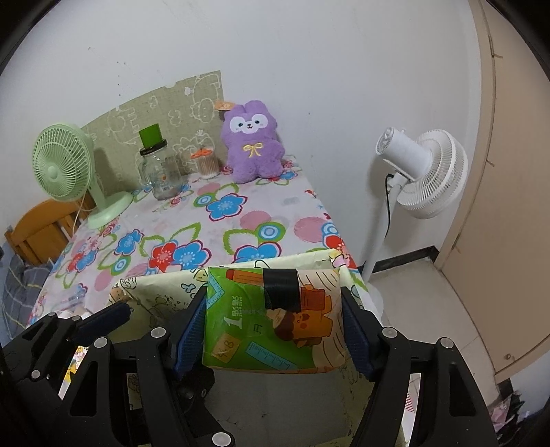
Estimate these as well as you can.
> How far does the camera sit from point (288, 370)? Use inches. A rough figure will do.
3 inches
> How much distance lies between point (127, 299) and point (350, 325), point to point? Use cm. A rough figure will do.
18 centimeters
